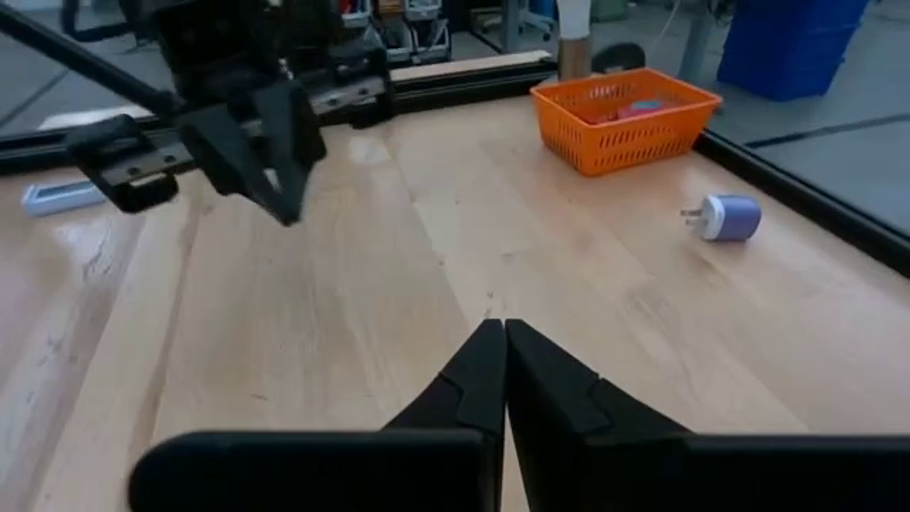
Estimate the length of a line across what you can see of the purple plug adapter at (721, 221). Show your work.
True size ≈ 3.6 cm
Opposite edges: (721, 194), (721, 241)
Size in the image = 241 - 194 = 47 px
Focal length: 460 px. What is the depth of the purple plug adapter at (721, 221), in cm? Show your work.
Distance from the camera = focal length · true size / size in the image = 460 · 3.6 / 47 = 35.2 cm
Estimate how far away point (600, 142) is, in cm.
41.9
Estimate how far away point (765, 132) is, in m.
2.41
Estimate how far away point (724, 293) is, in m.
0.32
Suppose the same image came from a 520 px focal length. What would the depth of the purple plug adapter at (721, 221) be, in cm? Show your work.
Distance from the camera = focal length · true size / size in the image = 520 · 3.6 / 47 = 39.8 cm
